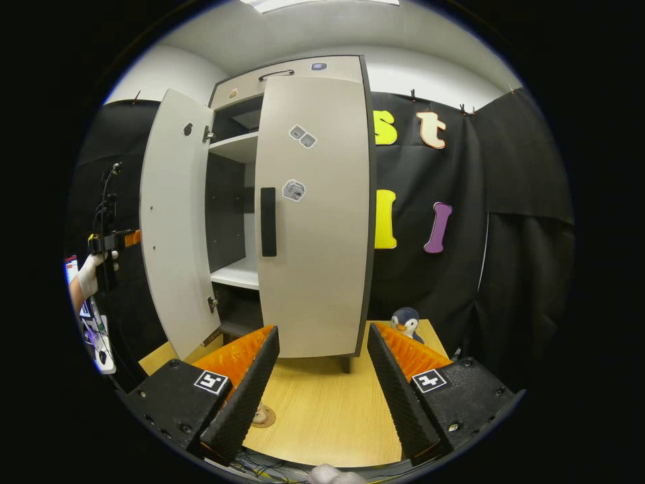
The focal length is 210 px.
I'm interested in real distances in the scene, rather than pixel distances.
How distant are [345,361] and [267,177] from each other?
2.091 ft

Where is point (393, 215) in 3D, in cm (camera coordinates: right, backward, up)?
(34.1, -93.4, 15.0)

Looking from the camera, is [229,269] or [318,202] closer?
[318,202]

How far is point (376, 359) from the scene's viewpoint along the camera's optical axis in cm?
11.0

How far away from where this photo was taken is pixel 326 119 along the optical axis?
1.203ft

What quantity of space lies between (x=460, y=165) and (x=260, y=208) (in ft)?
3.510

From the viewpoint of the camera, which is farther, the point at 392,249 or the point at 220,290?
the point at 392,249

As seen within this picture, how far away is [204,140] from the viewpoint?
0.458 m

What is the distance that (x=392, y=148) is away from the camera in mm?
880

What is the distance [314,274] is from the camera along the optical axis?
42.1cm

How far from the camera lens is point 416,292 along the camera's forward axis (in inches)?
38.31

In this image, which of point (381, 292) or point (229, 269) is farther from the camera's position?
point (381, 292)

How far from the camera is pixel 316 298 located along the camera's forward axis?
0.430 meters

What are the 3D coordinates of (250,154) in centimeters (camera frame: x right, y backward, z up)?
(-23.5, -58.9, 34.0)

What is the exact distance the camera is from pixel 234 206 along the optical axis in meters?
0.687

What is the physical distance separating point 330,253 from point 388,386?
13.57 inches

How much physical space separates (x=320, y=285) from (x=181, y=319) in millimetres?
413

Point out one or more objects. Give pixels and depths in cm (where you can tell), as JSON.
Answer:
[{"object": "penguin toy", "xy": [405, 321], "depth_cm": 53.0}, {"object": "round brown coaster", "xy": [262, 417]}, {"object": "white shelf", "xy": [237, 274], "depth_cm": 58.4}]
